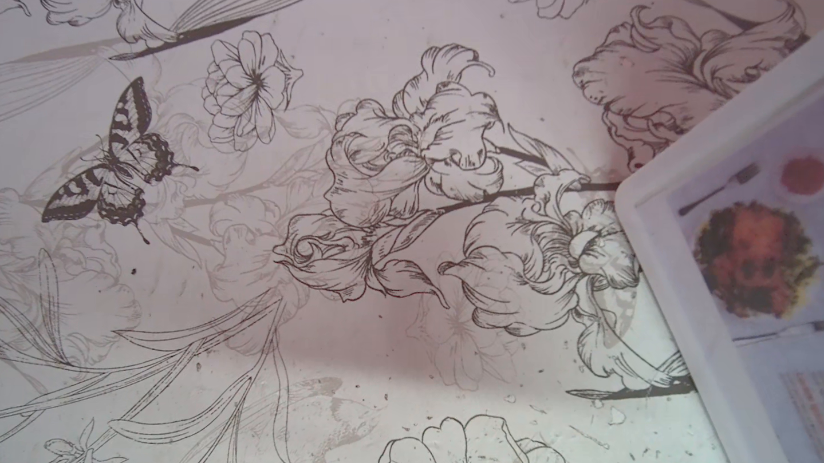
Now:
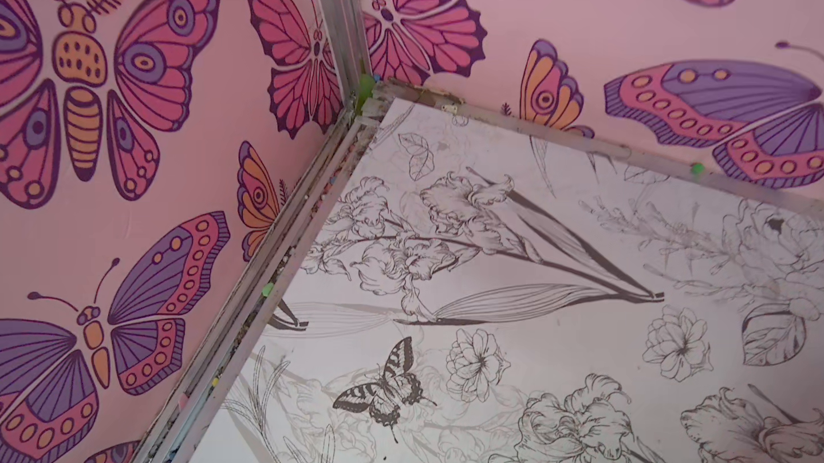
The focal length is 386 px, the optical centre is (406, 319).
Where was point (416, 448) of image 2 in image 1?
[177, 243]
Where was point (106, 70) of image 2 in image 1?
out of view
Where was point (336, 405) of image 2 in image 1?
[47, 217]
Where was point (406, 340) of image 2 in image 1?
[136, 84]
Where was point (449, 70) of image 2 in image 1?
out of view
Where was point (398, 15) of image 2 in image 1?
out of view
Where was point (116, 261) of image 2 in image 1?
out of view
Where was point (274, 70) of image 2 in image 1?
out of view
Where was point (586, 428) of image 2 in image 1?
[430, 135]
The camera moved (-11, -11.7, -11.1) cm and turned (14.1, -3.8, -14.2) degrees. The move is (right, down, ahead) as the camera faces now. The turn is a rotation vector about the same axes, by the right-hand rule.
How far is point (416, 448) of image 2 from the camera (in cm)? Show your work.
Same point in image 1: (177, 243)
Lens distortion: small
Corrected for the turn = (177, 243) rotated by (-14.1, 3.8, 14.2) degrees = (229, 292)
Disparity in x = 229 - 416 = -187 px
Pixels from centre = 229 - 406 = -177 px
Depth = (focal length * move right - pixels from centre * move ahead) / disparity = (386 * (-11) - (-177) * (-11.1)) / (-187) = (-4246 - 1964.7) / (-187) = -6210.7 / (-187) = 33.2 cm
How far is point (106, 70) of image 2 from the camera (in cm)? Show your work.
Same point in image 1: out of view, so can't triangulate
Estimated depth ≈ 25.8 cm
